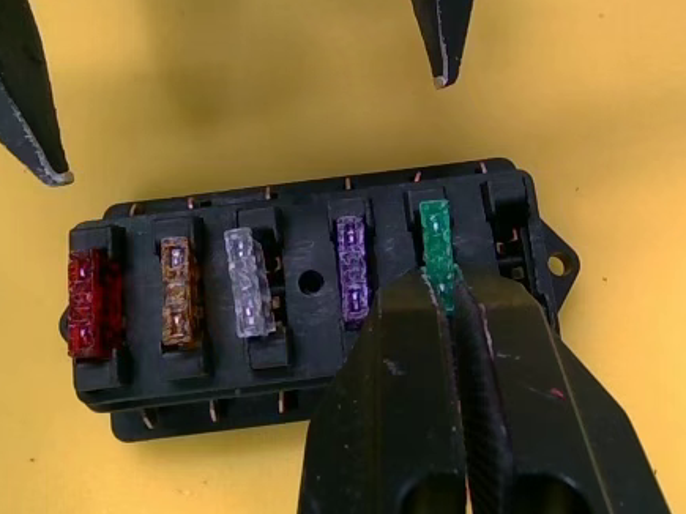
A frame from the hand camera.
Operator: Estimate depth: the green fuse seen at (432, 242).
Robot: 10.8 cm
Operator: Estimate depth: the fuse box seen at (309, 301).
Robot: 11.5 cm
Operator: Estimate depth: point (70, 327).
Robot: 11.0 cm
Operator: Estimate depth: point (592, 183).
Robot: 14.0 cm
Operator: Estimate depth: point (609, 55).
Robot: 14.5 cm
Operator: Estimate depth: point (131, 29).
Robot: 15.0 cm
